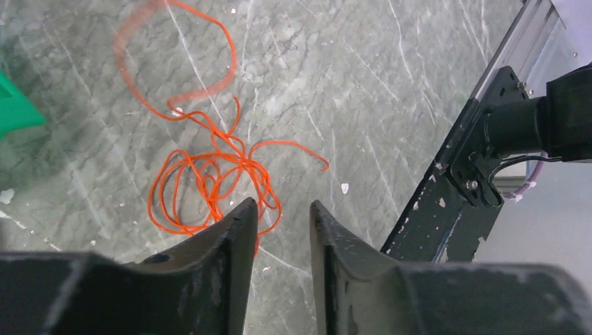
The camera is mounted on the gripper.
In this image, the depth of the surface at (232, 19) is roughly 24.6 cm.
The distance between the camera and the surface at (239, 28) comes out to 24.9 cm.
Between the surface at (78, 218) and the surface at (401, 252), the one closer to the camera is the surface at (78, 218).
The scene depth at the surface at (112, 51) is 20.7 cm.
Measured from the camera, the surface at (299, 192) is 26.5 cm away.
